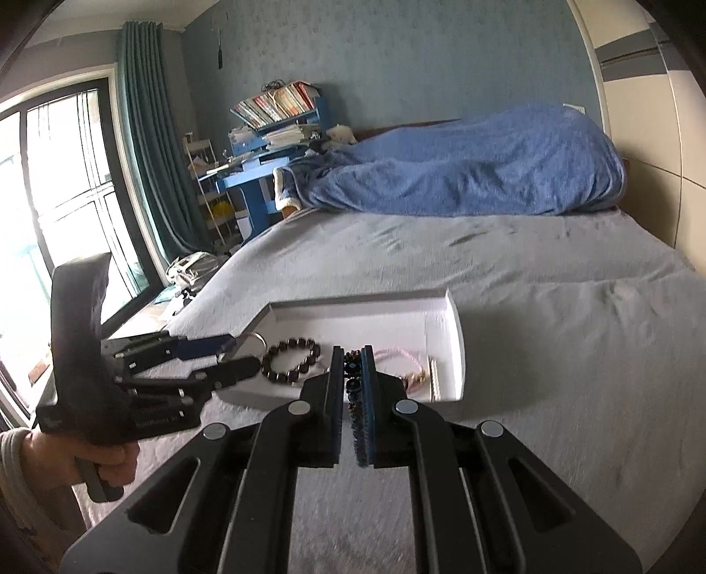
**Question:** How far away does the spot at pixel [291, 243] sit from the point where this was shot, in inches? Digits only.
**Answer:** 31.5

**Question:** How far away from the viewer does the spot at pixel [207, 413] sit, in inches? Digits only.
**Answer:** 11.4

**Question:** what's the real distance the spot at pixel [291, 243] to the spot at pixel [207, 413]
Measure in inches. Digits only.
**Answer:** 23.3

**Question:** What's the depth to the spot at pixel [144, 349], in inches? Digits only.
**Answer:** 6.6

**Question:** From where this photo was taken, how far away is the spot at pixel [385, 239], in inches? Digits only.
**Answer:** 27.4

